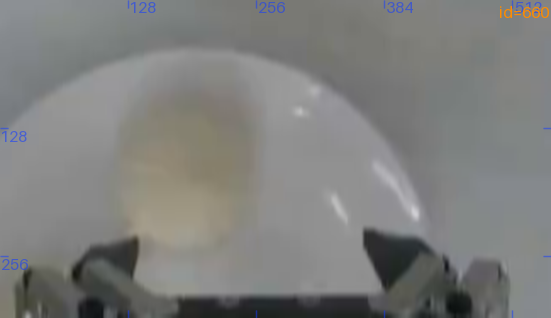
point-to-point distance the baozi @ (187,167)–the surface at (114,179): 4.4 cm
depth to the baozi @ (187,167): 33.1 cm
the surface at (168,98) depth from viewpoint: 31.6 cm
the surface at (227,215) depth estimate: 34.4 cm
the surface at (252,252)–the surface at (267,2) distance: 16.0 cm
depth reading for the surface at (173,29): 33.4 cm
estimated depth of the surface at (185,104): 32.1 cm
